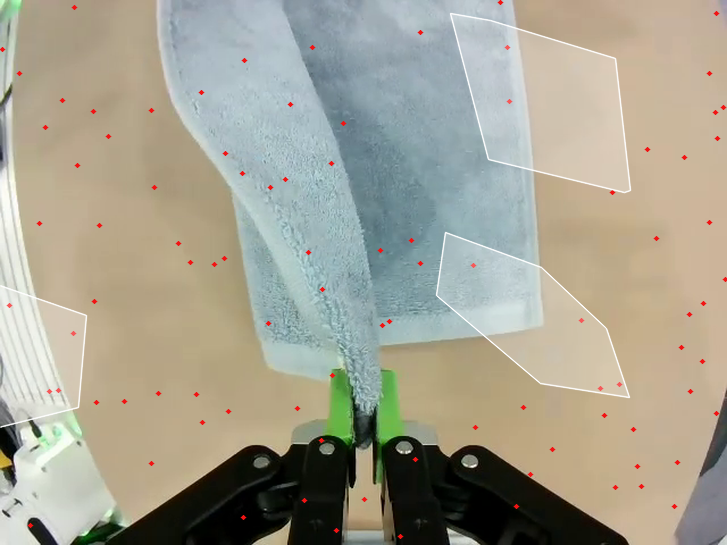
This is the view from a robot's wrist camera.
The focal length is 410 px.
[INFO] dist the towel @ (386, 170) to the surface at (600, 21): 17.8 cm
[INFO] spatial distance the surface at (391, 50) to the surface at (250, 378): 23.3 cm
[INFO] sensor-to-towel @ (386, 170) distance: 23.2 cm
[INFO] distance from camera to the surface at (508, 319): 24.8 cm
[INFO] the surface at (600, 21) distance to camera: 19.6 cm
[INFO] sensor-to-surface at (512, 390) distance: 26.1 cm
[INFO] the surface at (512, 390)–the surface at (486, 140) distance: 16.3 cm
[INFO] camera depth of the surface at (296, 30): 21.5 cm
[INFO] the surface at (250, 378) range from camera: 27.5 cm
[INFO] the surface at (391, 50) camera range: 21.5 cm
